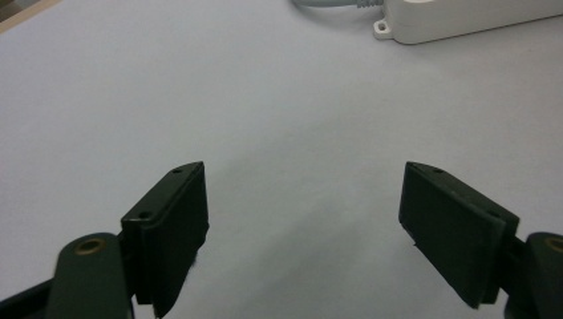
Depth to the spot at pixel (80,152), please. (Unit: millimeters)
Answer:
190 mm
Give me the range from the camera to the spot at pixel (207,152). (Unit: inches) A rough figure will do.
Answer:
7 in
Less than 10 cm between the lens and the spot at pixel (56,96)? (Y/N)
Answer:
N
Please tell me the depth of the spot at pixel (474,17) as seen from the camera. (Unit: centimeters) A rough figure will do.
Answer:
16 cm
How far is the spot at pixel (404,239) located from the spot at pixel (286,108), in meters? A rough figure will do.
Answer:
0.10 m
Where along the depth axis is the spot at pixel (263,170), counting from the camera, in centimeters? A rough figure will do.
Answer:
16 cm
